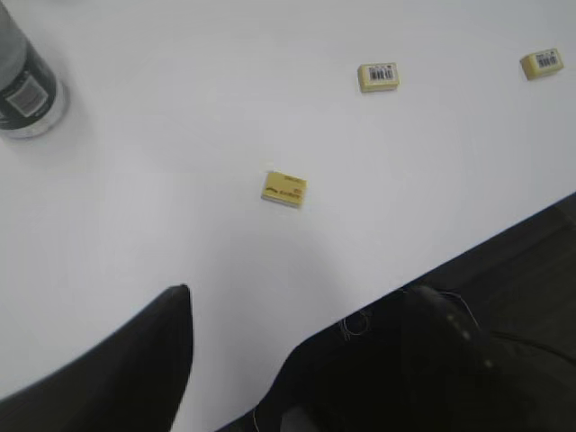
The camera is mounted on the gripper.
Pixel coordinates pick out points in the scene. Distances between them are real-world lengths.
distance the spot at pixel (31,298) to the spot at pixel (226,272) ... 13.3 centimeters
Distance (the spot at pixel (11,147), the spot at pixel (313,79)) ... 23.6 centimeters
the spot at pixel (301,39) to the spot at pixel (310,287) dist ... 20.8 centimeters
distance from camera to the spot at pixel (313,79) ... 37.3 centimeters
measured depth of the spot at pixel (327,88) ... 37.3 centimeters
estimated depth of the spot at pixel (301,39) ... 37.8 centimeters
